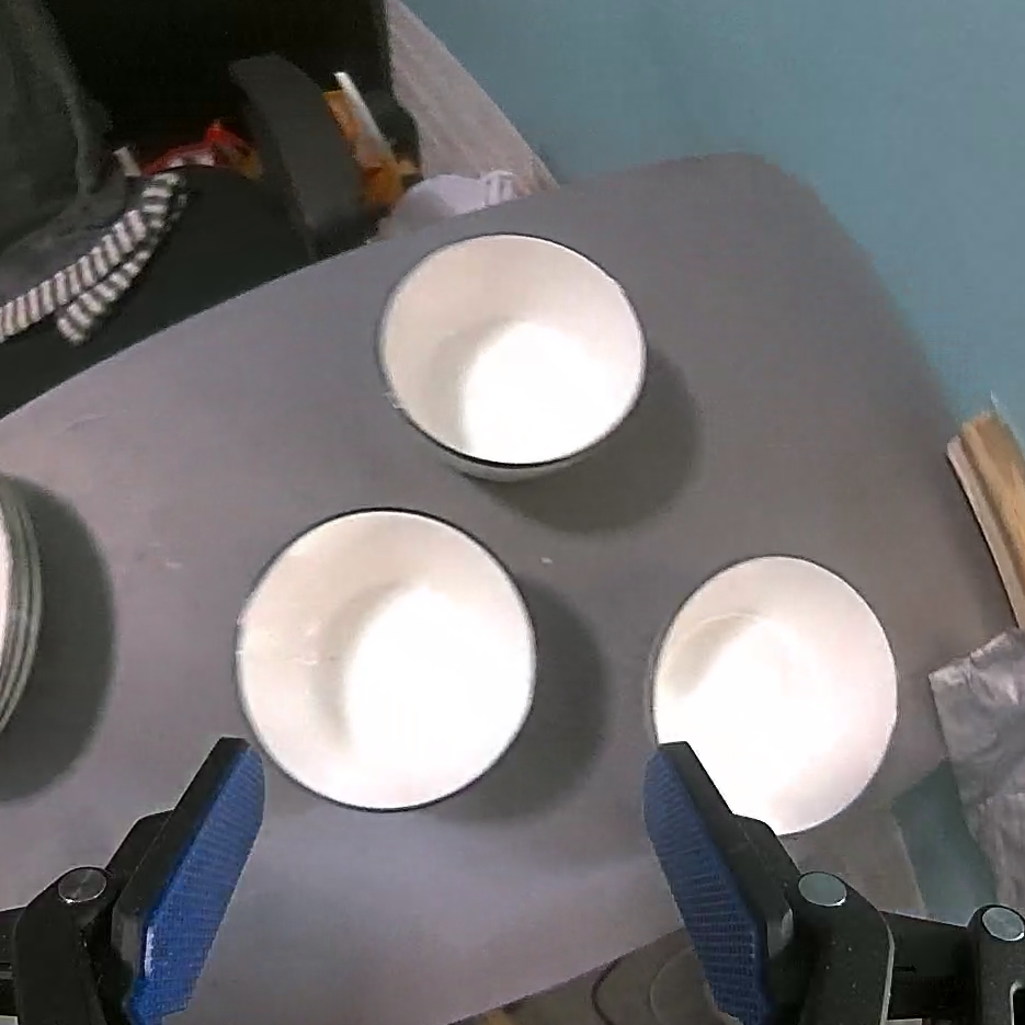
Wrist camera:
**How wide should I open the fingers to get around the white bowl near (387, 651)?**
106 mm

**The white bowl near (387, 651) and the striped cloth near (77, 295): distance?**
519 mm

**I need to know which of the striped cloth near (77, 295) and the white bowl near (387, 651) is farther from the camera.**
The striped cloth

